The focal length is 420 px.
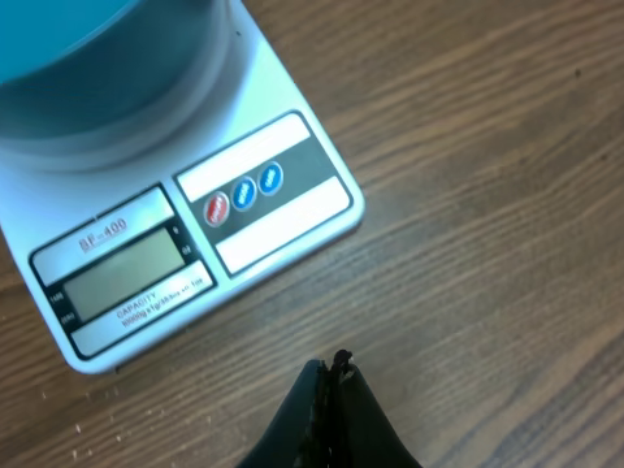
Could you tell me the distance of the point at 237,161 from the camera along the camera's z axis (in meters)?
0.202

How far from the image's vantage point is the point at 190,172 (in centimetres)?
20.1

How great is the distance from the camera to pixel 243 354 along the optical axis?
0.200 meters

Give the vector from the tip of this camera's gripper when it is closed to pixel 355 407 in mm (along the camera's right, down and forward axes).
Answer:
(3, -5, -24)

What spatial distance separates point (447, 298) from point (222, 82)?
0.495 ft

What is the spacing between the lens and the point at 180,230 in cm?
19.7

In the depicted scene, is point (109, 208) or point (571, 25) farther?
point (571, 25)

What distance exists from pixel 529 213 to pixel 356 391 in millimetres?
169

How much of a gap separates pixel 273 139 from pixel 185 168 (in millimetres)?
43

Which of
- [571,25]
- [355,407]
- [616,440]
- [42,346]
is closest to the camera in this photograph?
[355,407]

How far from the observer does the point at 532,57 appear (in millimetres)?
228

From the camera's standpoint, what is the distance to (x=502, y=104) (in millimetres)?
222

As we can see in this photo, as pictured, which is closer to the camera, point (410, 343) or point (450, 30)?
point (410, 343)

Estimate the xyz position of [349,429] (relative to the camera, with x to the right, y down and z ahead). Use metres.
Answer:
(0.006, 0.030, 0.065)

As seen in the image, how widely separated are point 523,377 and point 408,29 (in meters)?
0.194

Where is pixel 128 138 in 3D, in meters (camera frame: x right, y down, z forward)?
(-0.081, -0.042, 0.190)

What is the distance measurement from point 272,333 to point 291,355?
0.014 meters

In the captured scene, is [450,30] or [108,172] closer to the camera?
[108,172]

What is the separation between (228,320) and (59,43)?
0.151m

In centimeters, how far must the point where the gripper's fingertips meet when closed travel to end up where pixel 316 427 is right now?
2.6

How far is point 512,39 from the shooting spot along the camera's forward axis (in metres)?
0.231

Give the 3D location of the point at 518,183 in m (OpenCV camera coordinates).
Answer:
(0.106, -0.026, 0.210)

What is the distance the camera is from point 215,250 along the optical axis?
0.644 feet

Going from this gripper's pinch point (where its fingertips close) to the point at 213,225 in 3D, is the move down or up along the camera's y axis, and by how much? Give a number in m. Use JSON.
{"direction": "up", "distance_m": 0.038}

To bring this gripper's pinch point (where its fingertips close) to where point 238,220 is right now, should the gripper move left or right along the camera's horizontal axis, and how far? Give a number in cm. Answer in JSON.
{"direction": "left", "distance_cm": 3.8}

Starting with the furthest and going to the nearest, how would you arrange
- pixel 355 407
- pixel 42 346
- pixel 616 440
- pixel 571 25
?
pixel 571 25 → pixel 42 346 → pixel 616 440 → pixel 355 407

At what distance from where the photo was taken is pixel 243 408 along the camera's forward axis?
0.194 meters
